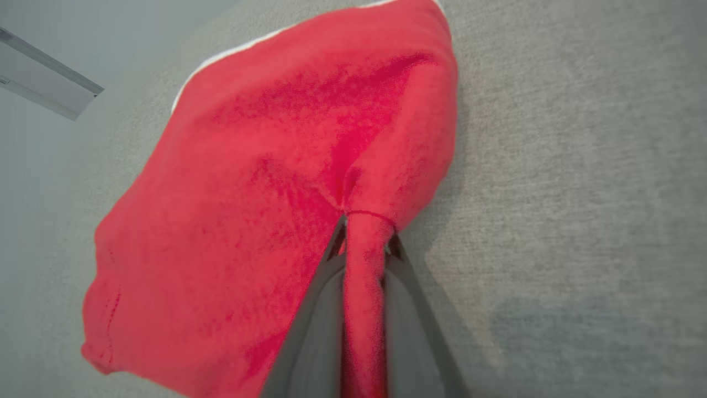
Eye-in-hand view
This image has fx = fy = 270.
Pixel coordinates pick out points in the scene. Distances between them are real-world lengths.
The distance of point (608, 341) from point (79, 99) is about 105 centimetres.
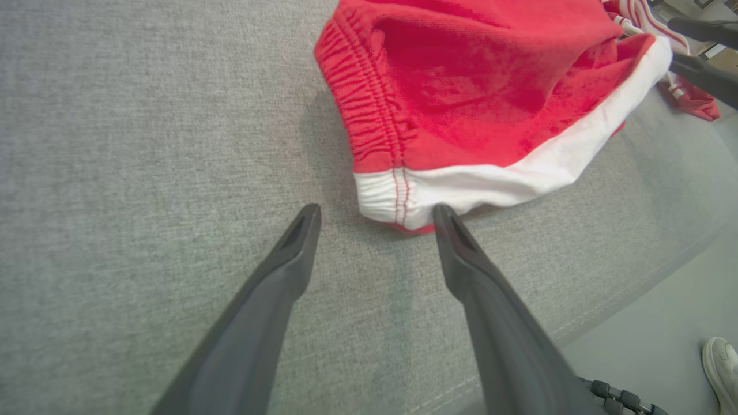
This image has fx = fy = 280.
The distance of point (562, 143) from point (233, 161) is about 15 centimetres.
